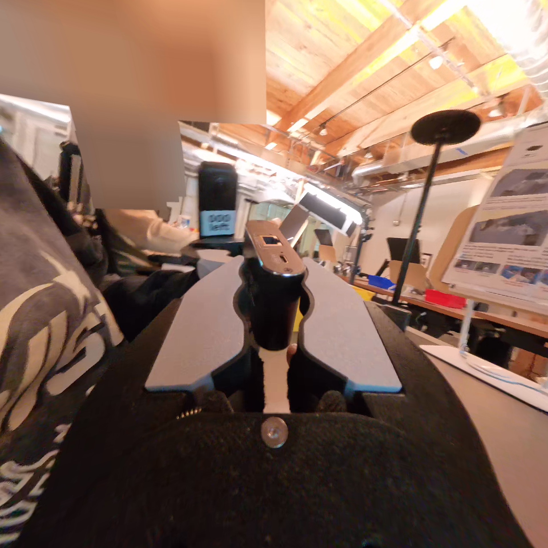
How far off is the spot at pixel column 465, row 57 from whoever took this picture?
(1) 2.65 m
(2) 1.44 m
Answer: 1
Determine whether the spot at pixel column 526, row 50 is positioned at a distance of less than 4 m from the camera.
(1) No
(2) Yes
Answer: 2
Tell me how far into the scene the spot at pixel column 34, row 312 sits, measured from the camera.
(1) 0.21 m
(2) 0.15 m
Answer: 2
How far away does the spot at pixel column 352, row 152 sit from the point where this was shot?
(1) 2.92 m
(2) 4.51 m
Answer: 2
In three-dimensional space, how far apart are the spot at pixel column 357, row 117 and the spot at pixel column 34, row 312?
(1) 16.19 m
(2) 9.12 m
(3) 5.13 m
Answer: 3
Can you estimate how far the spot at pixel column 526, row 50 is from the spot at pixel column 352, row 152?
(1) 1.26 m
(2) 2.98 m
(3) 4.57 m
(4) 1.94 m
Answer: 2
How much distance separates the camera from the spot at pixel column 462, row 12?
(1) 10.16 m
(2) 21.79 m
(3) 2.21 m
(4) 4.74 m
Answer: 3
Estimate the camera's range to the spot at pixel column 274, row 92.
(1) 1.84 m
(2) 3.94 m
Answer: 2
